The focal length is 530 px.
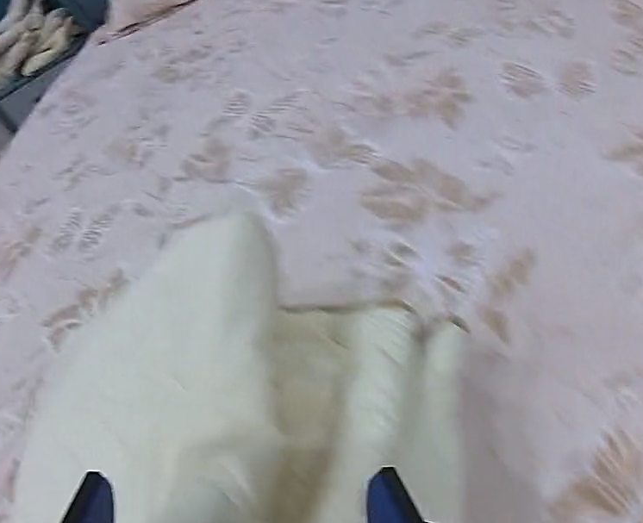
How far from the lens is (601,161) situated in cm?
44.2

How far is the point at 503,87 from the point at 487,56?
0.279 feet

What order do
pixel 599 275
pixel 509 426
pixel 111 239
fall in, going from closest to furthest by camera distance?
pixel 509 426, pixel 599 275, pixel 111 239

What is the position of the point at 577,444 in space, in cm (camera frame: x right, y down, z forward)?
(15.9, 10.2, 28.4)

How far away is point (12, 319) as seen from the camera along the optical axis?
588 millimetres

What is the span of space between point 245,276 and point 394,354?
0.09m

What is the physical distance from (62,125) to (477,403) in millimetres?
1029

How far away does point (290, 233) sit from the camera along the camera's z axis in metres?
0.51

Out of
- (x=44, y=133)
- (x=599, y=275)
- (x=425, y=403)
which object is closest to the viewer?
(x=425, y=403)

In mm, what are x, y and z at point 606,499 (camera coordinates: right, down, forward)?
(169, 125, 253)

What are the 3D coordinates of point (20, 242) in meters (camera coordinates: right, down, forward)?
(-0.453, -0.043, 0.723)

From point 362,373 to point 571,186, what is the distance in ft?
0.95

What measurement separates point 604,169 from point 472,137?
13.9 centimetres

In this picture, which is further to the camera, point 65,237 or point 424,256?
point 65,237

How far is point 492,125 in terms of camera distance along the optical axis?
524 millimetres

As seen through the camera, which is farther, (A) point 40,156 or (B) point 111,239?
(A) point 40,156

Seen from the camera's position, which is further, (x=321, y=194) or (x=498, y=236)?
(x=321, y=194)

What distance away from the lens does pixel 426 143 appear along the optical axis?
1.759 ft

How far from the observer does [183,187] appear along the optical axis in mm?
640

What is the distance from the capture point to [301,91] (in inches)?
27.83

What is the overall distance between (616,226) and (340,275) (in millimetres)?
236

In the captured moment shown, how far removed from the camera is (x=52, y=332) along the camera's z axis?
0.54 meters

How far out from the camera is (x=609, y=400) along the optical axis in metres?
0.29
